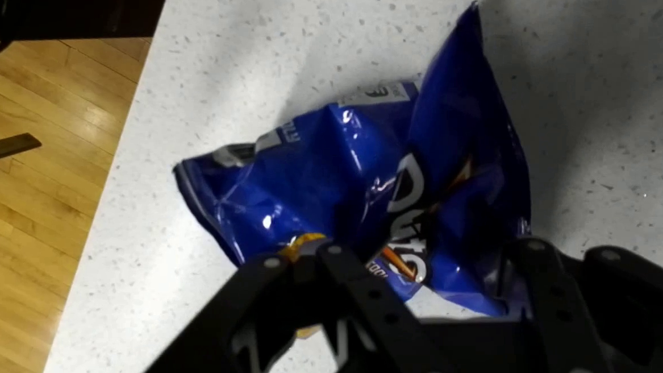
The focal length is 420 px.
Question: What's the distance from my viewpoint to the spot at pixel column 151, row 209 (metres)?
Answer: Estimated at 0.230m.

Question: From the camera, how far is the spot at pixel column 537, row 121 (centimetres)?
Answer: Approximately 18.8cm.

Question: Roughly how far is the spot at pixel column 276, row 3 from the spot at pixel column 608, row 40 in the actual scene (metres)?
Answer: About 0.141m apart.

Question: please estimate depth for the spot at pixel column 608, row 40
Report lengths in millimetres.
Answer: 172mm, roughly.

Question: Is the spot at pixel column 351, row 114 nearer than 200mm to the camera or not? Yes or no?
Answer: yes

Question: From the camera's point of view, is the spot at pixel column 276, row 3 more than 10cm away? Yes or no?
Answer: yes

